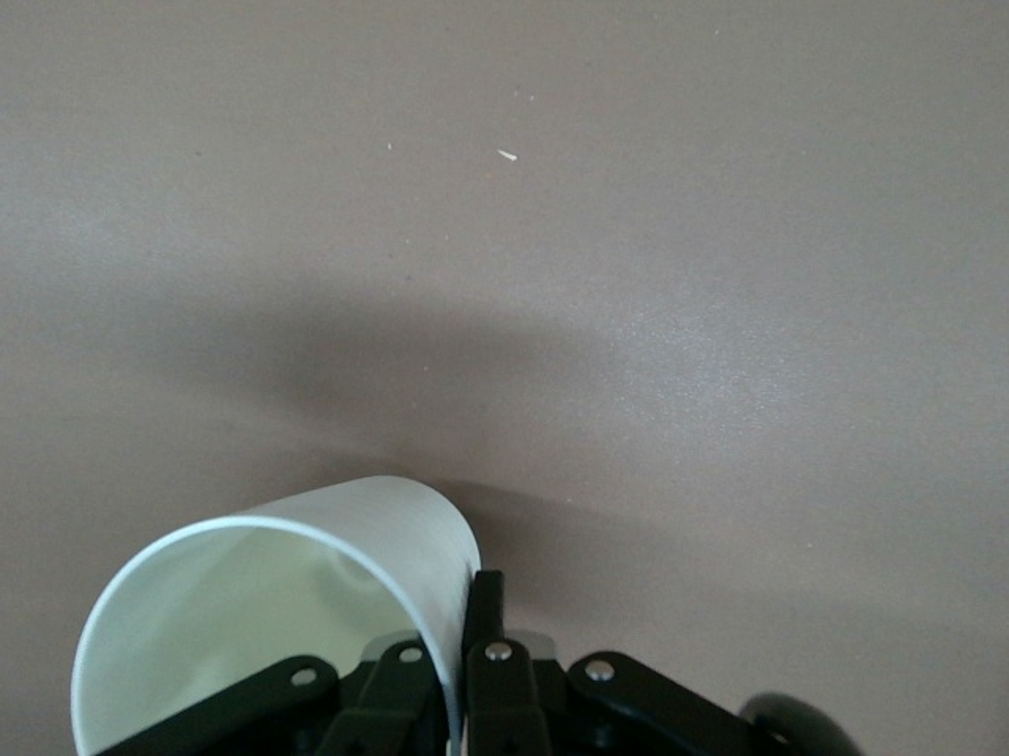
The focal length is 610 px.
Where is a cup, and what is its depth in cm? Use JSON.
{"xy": [323, 570], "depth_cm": 19.7}
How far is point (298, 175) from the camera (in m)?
0.203
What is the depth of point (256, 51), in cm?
20.2
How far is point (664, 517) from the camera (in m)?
0.203
